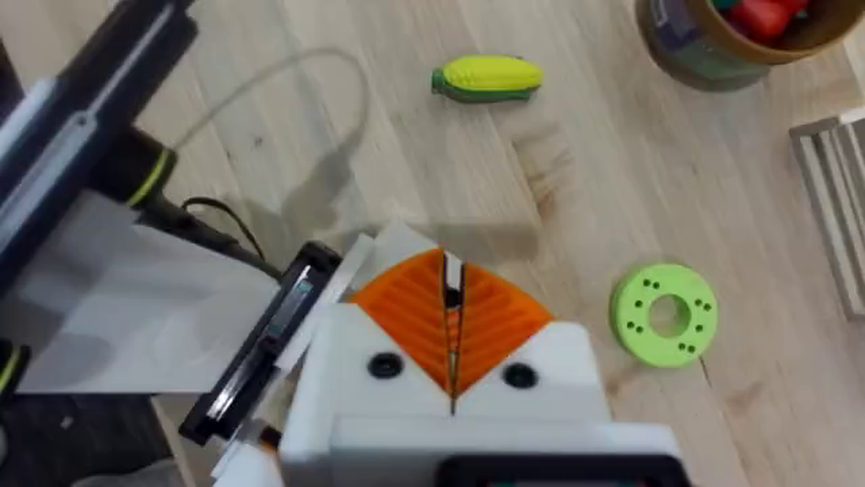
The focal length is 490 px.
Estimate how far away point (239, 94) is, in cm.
40.9
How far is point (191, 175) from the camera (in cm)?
40.7
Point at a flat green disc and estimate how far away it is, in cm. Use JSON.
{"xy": [662, 314], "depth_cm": 43.5}
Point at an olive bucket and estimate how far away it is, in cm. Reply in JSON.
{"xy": [717, 49], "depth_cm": 36.4}
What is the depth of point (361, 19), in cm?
41.6
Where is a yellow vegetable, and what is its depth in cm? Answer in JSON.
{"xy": [487, 77], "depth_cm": 39.2}
